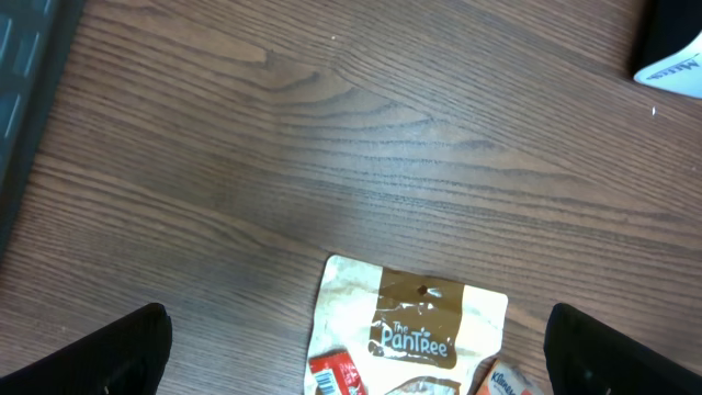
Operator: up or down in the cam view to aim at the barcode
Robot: I'd say down.
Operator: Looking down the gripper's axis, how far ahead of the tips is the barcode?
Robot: I'd say 10.7 cm.
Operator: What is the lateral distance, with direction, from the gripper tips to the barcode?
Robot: Around 2.0 cm left.
